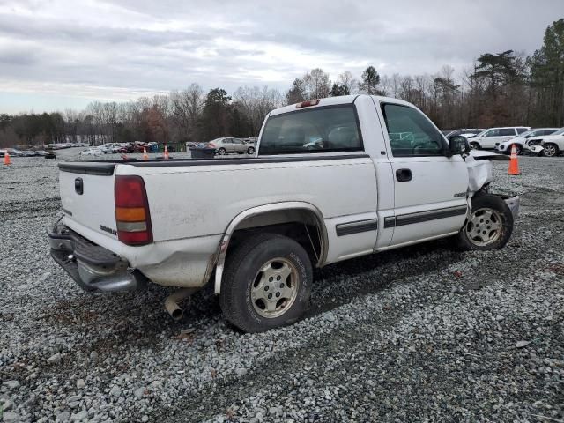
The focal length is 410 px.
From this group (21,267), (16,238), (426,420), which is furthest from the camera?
(16,238)

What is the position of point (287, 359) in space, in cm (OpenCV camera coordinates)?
(4, 106, 290)

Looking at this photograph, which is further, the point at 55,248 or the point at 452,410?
the point at 55,248

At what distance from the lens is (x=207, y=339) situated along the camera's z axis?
321 centimetres

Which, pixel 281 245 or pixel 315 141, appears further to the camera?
pixel 315 141

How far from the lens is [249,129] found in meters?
72.8

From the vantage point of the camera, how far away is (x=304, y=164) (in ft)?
10.9

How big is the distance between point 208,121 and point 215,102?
11.5 ft

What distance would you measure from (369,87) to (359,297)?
266ft

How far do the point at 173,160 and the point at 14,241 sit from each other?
4.95 meters

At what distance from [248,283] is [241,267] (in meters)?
0.14

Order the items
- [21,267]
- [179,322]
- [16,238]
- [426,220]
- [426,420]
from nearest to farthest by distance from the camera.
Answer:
[426,420], [179,322], [426,220], [21,267], [16,238]

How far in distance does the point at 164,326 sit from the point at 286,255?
1.22m

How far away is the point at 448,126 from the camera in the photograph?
6400 cm

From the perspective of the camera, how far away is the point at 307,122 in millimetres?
4414

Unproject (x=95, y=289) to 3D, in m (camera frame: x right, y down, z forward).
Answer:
(-1.30, 0.55, 2.84)

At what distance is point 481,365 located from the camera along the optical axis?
9.12 ft

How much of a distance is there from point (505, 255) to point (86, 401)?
4813 millimetres

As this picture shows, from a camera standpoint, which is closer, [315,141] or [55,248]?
[55,248]

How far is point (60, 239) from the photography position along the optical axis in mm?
3482

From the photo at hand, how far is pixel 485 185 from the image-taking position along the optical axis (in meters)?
5.27

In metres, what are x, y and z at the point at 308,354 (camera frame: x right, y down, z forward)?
(0.20, 1.05, 2.96)

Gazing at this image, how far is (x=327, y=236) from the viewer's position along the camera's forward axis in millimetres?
3486
